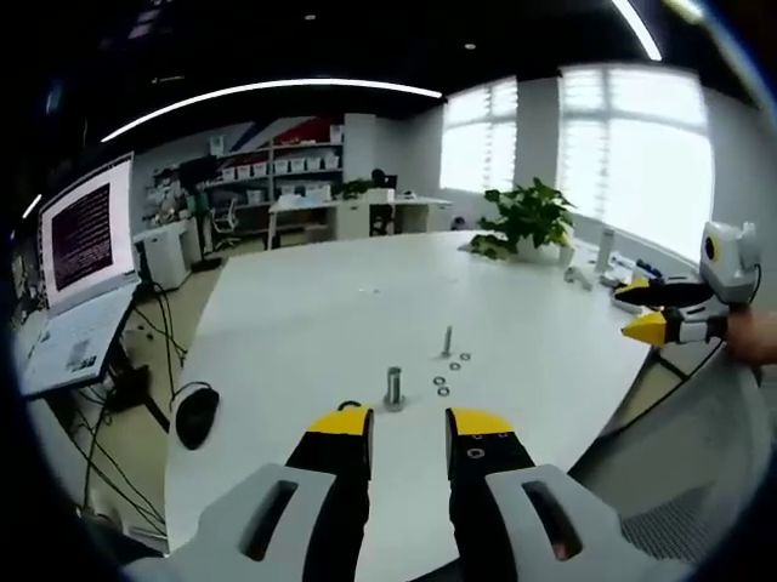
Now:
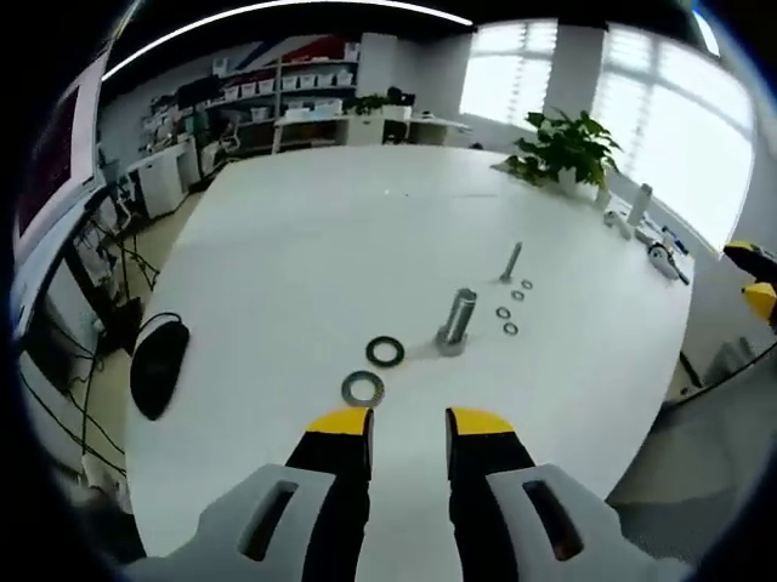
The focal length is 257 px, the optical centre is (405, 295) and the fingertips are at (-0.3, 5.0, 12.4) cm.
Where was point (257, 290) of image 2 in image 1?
[269, 368]
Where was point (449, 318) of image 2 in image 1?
[388, 387]
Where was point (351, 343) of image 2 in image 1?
[332, 402]
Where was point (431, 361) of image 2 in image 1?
[381, 415]
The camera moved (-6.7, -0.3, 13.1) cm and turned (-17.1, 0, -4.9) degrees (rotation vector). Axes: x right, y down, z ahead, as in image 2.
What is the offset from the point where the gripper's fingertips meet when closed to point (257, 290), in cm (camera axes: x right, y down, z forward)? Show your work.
Same point in image 1: (269, 368)
Lens distortion: too large to triangulate
Estimated depth ~ 27.3 cm
Right of the camera ~ -17.8 cm
Down from the camera ~ -0.6 cm
From the fingertips = (right, down, depth) - fingertips = (-17.8, -0.6, 27.3) - (-0.3, 5.0, 12.4) = (-17.5, -5.6, 14.9) cm
Would closing now pinch that exact spot? no
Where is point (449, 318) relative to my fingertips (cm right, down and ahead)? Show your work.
Same point in image 1: (388, 387)
Lens distortion: small
With the camera's turn undone = (388, 387) rotated by (17.1, 0, 4.9) degrees = (385, 305)
Disparity in x = 385 - 449 = -64 px
Pixels from centre = 385 - 405 = -20 px
Depth = (focal length * move right - pixels from centre * move ahead) / disparity = (257 * (-6.7) - (-20) * 13.1) / (-64) = (-1721.9 - (-262)) / (-64) = -1459.9 / (-64) = 22.8 cm
Right of the camera = (x - centre x) * depth / focal length = (449 - 405) * 22.8 / 257 = 3.9 cm
Down from the camera = (y - centre y) * depth / focal length = (318 - 295) * 22.8 / 257 = 2.0 cm
From the fingertips = (right, down, depth) - fingertips = (3.9, 2.0, 22.8) - (-0.3, 5.0, 12.4) = (4.2, -3.0, 10.4) cm
Would closing now pinch that exact spot? no
